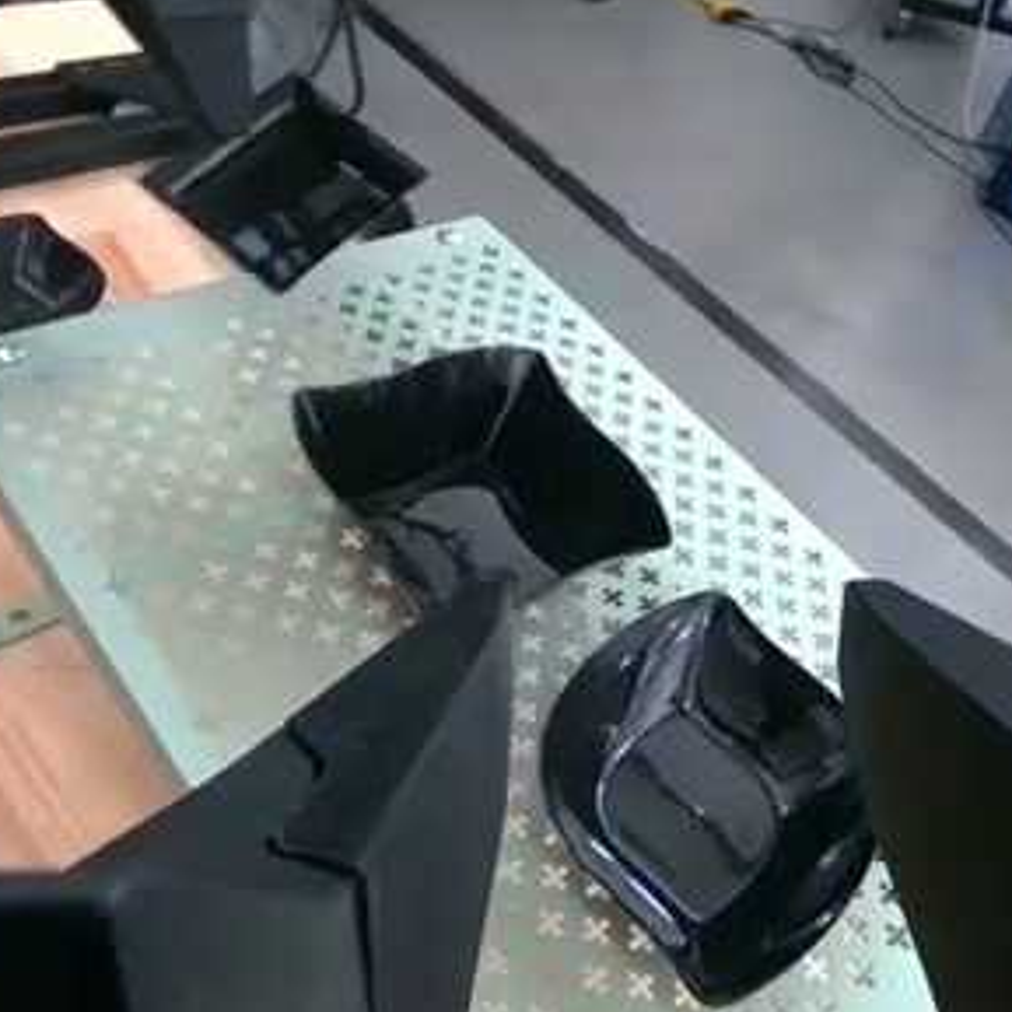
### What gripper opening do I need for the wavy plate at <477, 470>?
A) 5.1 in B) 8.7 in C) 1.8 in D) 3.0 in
D

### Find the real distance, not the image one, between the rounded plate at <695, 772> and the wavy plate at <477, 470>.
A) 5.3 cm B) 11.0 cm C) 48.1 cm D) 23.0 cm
B

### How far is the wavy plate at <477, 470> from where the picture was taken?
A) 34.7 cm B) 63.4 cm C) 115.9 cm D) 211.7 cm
A

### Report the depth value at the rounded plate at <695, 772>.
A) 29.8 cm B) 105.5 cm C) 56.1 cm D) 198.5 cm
A

